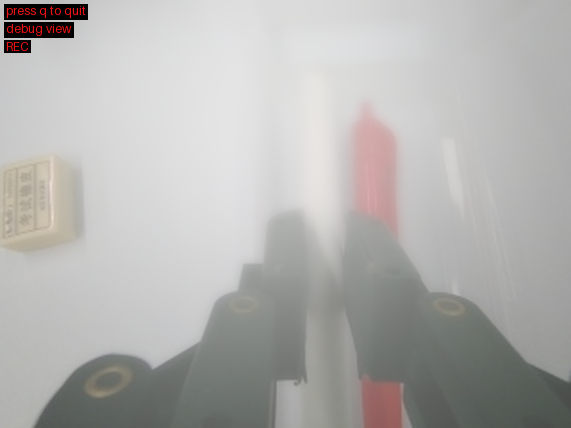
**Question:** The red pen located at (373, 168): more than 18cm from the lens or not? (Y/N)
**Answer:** N

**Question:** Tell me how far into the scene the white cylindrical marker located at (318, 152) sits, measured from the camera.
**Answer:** 10.3cm.

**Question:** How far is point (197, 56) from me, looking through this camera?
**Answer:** 17.3cm or so.

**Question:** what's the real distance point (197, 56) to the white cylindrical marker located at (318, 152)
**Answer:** That's roughly 10.1cm.

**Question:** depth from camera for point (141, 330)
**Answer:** I'd say 13.6cm.

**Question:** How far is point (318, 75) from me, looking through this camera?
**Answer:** Around 12.0cm.

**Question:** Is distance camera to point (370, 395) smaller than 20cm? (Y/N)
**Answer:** Y

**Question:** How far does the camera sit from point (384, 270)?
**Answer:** Approximately 7.2cm.

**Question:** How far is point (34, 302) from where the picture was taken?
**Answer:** It's roughly 14.3cm from the lens.

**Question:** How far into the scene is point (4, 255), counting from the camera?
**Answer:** Depth: 14.9cm.

